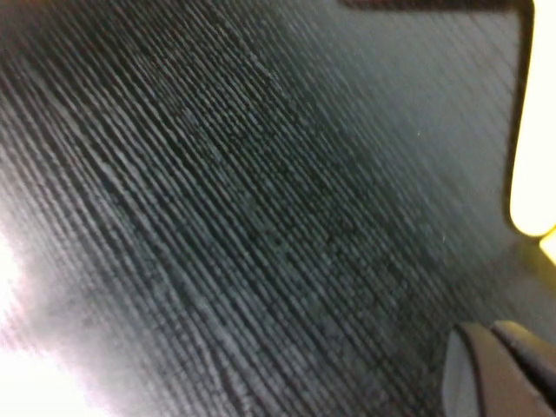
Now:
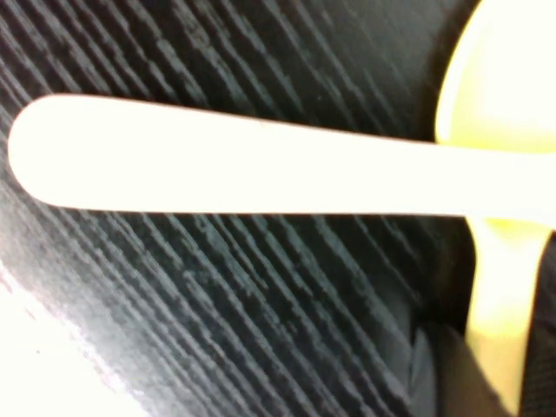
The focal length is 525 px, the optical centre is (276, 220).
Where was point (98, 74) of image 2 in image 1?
out of view
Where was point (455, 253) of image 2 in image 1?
[522, 35]
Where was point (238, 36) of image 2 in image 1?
out of view
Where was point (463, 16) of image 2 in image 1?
out of view
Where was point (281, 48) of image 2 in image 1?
out of view
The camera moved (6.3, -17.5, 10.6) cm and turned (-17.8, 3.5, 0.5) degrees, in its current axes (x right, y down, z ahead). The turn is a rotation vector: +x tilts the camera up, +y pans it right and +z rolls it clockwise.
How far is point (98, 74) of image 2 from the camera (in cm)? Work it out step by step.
Match in image 1: out of view, so can't triangulate
Depth ≈ 11.2 cm
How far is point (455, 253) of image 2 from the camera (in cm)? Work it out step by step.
Match in image 1: (522, 35)
Lens distortion: small
With the camera's turn undone = (522, 35) rotated by (17.8, -3.5, -0.5) degrees = (521, -172)
Parallax in y = -172 − 253 = -425 px
Pixels from centre = -172 − 220 = -392 px
Depth = (focal length × move down − pixels from centre × move ahead) / parallax = (525 × (-17.5) − (-392) × 10.6) / (-425) = (-9187.5 − (-4155.2)) / (-425) = -5032.3 / (-425) = 11.8 cm
